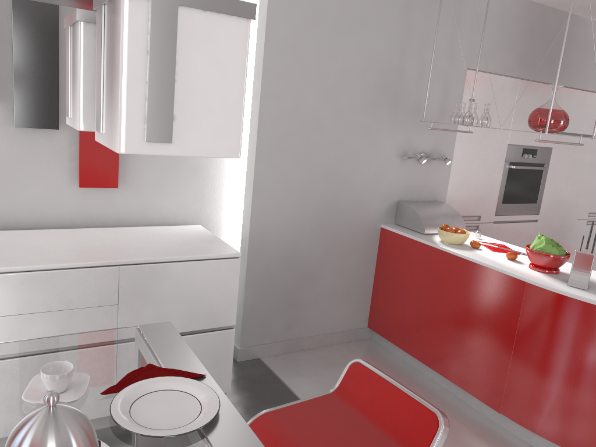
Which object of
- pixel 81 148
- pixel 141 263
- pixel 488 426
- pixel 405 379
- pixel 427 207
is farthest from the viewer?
pixel 427 207

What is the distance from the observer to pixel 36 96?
2558 millimetres

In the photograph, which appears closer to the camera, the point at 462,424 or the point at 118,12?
the point at 118,12

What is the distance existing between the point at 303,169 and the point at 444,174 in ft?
4.10

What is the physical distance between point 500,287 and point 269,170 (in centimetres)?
148

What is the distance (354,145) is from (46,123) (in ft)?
5.99

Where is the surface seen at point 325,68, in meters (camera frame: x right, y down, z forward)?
(0.17, -0.95, 3.17)

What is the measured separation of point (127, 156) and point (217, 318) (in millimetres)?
1052

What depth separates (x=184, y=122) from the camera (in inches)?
15.7

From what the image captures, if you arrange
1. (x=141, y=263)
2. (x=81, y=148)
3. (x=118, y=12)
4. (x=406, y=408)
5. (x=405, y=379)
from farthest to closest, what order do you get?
(x=405, y=379) > (x=81, y=148) > (x=141, y=263) > (x=406, y=408) > (x=118, y=12)

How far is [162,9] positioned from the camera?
0.37 metres

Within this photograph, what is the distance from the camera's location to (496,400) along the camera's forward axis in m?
2.88

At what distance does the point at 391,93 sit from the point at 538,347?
5.96 feet

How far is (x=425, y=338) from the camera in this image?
3.34m

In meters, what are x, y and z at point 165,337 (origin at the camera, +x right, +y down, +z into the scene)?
(-0.35, 0.30, 1.36)

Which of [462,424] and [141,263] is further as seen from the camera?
[462,424]

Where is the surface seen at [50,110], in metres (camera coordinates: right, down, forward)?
(-1.25, -0.57, 2.60)

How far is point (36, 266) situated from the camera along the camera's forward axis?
2.16 metres

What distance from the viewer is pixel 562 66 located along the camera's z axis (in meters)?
4.29

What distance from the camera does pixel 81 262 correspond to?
2.26 metres

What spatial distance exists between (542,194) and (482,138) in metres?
1.00

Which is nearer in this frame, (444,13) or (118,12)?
(118,12)

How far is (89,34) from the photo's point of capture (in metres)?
0.53
